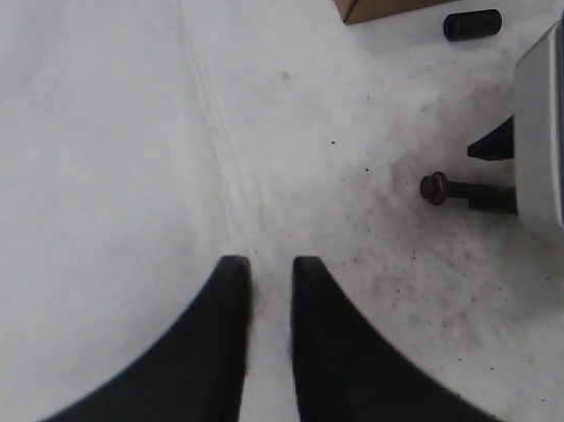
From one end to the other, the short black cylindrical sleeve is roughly 3.8cm.
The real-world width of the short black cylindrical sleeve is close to 2.0cm.
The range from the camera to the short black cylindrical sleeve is 34.7cm.
